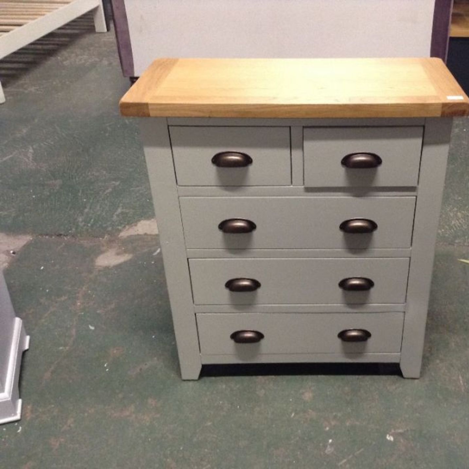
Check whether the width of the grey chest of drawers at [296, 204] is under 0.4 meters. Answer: No.
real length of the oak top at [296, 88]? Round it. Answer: ~0.9 meters.
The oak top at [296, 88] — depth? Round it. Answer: ~2.1 meters.
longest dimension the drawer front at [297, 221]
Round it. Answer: ~0.6 meters.
